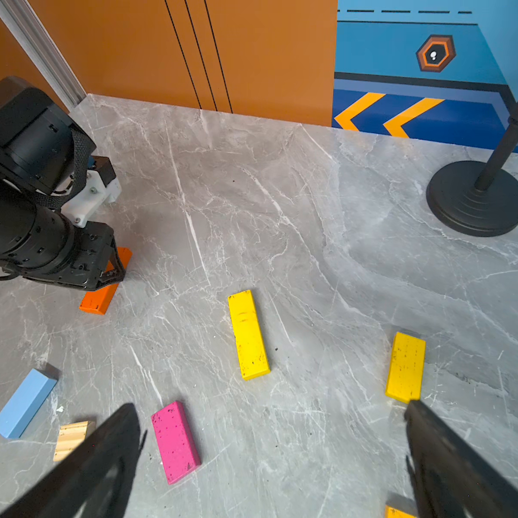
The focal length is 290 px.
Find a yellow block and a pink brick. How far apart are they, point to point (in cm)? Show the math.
Yellow block: pixel (243, 308), depth ~ 34.0 cm
Pink brick: pixel (176, 446), depth ~ 27.7 cm
Difference in the image plane ~ 12.6 cm
Depth difference = 34.0 - 27.7 = 6.3 cm
Straight-line distance = sqrt(difference in the image plane**2 + depth difference**2) = sqrt(12.6**2 + 6.3**2) = 14.1 cm
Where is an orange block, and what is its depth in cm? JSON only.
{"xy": [96, 301], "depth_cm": 37.0}
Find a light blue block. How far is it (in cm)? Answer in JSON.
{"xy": [36, 387], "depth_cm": 32.3}
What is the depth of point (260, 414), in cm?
29.5
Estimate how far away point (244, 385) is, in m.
0.312
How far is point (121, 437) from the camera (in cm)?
8.5
